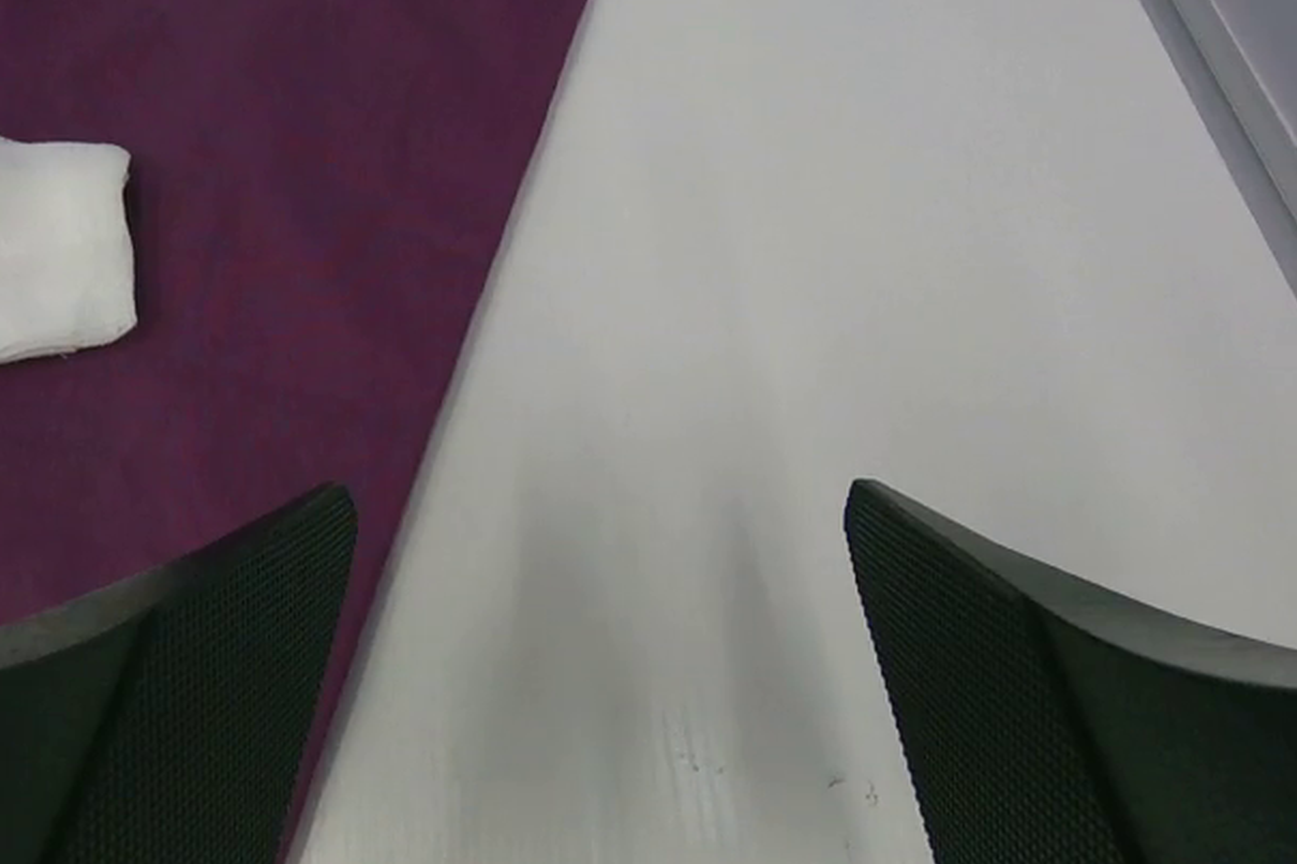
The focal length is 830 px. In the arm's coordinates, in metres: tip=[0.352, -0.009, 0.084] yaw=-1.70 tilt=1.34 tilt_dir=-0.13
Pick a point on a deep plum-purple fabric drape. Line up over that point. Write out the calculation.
Deep plum-purple fabric drape: at (322, 86)
Going straight down, the gripper lands at: (603, 602)
Gap right in the image ≈ -0.095 m
Gap up in the image ≈ 0.169 m
Image right, in the arm's axes = (cos(yaw), sin(yaw)) = (cos(-1.70), sin(-1.70)) = (-0.129, -0.992)
Image up, in the arm's axes = (-sin(yaw), cos(yaw)) = (0.992, -0.129)
Move = gap right × image right + gap up × image up = -0.095 × (-0.129, -0.992) + 0.169 × (0.992, -0.129) = (0.180, 0.072) m
Target = tip + move = (0.352, -0.009) + (0.180, 0.072) = (0.532, 0.063) m
Length of the move = √(0.180² + 0.072²) = 0.194 m
Lined up to begin with (within 0.02 m)? 0.194 ≥ 0.02, so no
